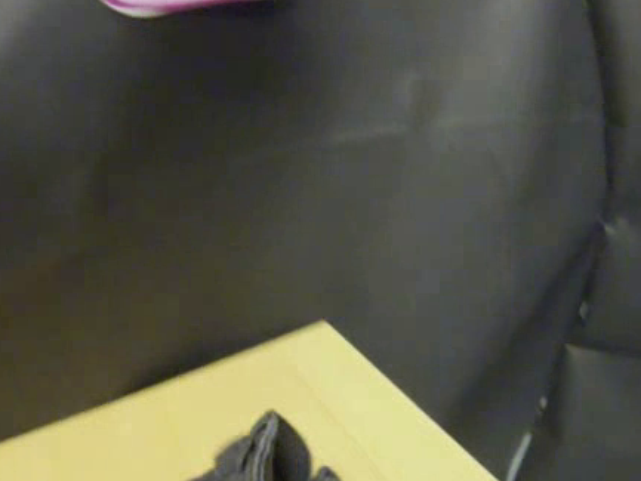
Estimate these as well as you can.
Operator: Depth to pixel x=640, y=197, please. Use centimetres. A rough figure will do.
Robot: 53 centimeters
Operator: For this image, is the camera closer to pixel x=292, y=30 or not, when compared with pixel x=592, y=187?
Robot: Yes
Operator: At what distance from the camera does pixel x=449, y=388 appear? Use centimetres. A rough figure will do.
Robot: 62 centimeters
Operator: Please determine how far apart pixel x=640, y=197 and pixel x=276, y=256 are. Use centimetres. A rough figure will do.
Robot: 48 centimeters
Operator: Is the camera closer to pixel x=276, y=256 than to pixel x=520, y=216?
Robot: Yes
Operator: depth from camera for pixel x=373, y=290
Use centimetres. A rough figure will do.
Robot: 53 centimeters
